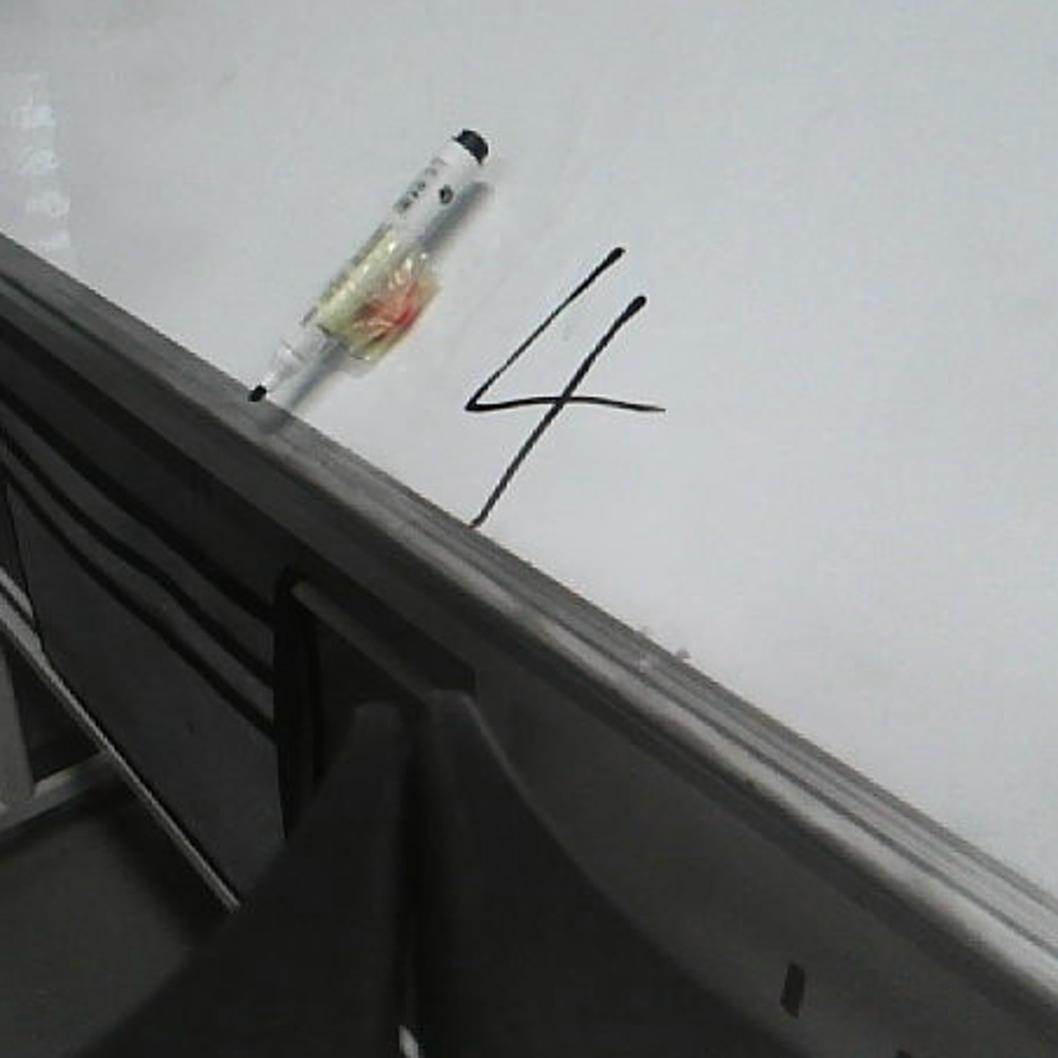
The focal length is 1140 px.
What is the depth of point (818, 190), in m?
0.357
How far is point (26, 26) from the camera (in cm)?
73.7
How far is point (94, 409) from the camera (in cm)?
70.5
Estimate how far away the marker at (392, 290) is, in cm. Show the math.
Real size ≈ 3.2 cm
Edges: (352, 257), (419, 312)
Size in pixels = sqrt((419 - 352)^2 + (312 - 257)^2) = 87 px
Distance = focal length * real size / size in pixels = 1140 * 3.2 / 87 = 41.9 cm
